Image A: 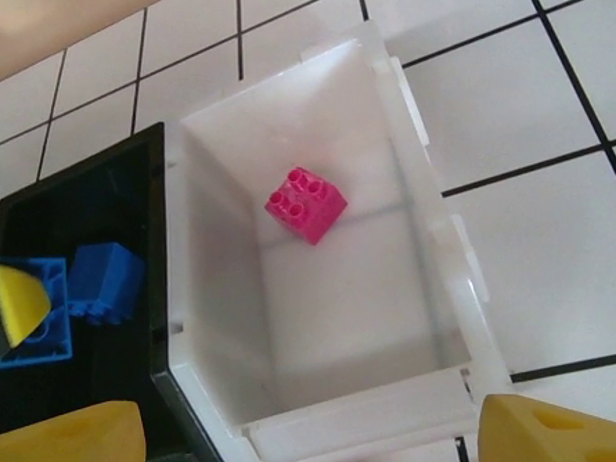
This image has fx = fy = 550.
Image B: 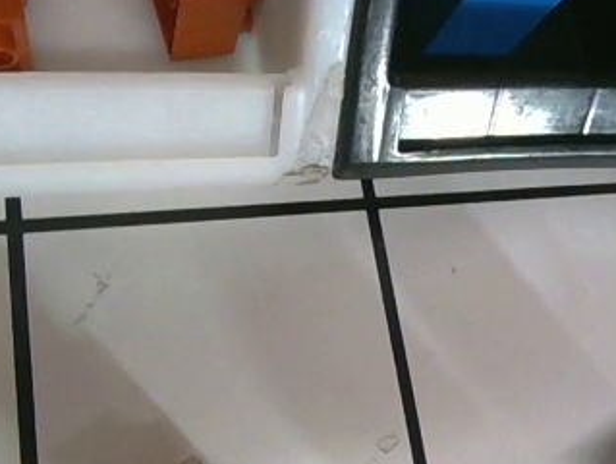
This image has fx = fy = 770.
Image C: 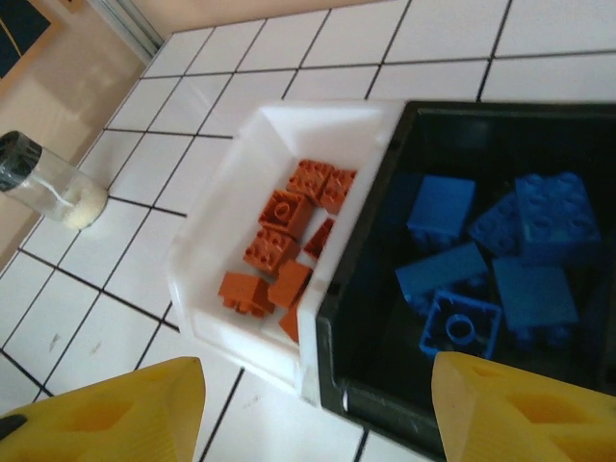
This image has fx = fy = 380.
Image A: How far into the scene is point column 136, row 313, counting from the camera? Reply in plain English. The image puts point column 136, row 313 at a depth of 0.336 meters.
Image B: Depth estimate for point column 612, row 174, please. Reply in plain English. By my estimate, point column 612, row 174 is 0.257 meters from the camera.
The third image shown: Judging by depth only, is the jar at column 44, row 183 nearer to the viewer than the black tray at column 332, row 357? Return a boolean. False
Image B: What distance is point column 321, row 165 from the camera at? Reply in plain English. Point column 321, row 165 appears at a camera distance of 0.193 meters.
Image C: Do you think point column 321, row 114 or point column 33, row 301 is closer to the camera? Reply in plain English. Between point column 321, row 114 and point column 33, row 301, the one more in the foreground is point column 321, row 114.
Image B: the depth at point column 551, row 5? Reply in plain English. In camera coordinates, point column 551, row 5 has a depth of 0.222 meters.
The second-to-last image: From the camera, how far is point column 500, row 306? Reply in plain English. Point column 500, row 306 sits 0.230 meters from the camera.
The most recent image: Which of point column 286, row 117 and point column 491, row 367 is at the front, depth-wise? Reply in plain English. Of the two, point column 286, row 117 and point column 491, row 367, the one nearest the camera is point column 491, row 367.
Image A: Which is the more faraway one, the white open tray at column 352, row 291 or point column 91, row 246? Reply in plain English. Between the white open tray at column 352, row 291 and point column 91, row 246, the greater distance from the camera belongs to point column 91, row 246.
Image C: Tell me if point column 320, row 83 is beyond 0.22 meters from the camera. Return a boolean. True
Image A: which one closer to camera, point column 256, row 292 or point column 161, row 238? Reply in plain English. Point column 256, row 292 and point column 161, row 238 differ in depth, and the closer of them is point column 161, row 238.
